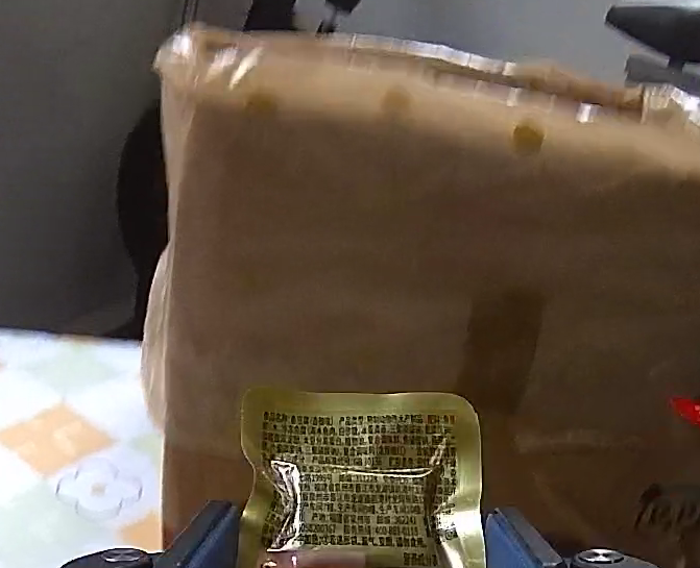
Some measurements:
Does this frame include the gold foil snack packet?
Yes.
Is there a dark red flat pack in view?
No.
